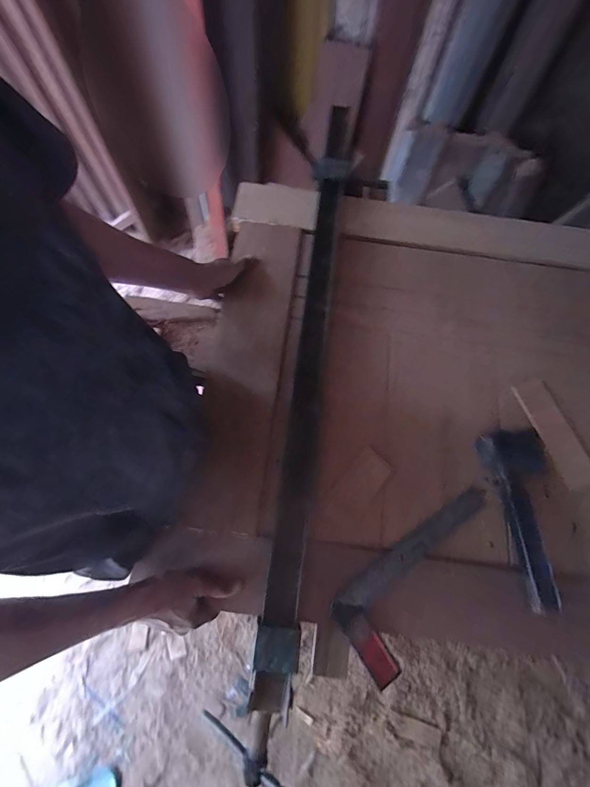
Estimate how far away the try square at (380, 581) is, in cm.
46.3
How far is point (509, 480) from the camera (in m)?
0.465
